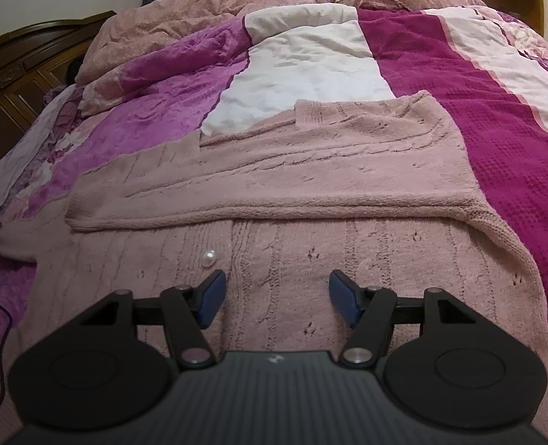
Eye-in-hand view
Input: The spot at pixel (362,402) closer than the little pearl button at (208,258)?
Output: yes
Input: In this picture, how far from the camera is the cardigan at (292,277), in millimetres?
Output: 170
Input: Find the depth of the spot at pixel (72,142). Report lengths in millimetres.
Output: 585
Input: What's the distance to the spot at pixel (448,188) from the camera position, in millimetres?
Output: 169
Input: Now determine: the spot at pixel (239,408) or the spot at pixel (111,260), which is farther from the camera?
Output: spot at pixel (111,260)
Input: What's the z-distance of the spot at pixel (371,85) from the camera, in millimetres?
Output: 346
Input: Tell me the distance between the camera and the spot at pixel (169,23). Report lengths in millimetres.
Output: 748
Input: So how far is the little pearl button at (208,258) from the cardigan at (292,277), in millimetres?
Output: 62
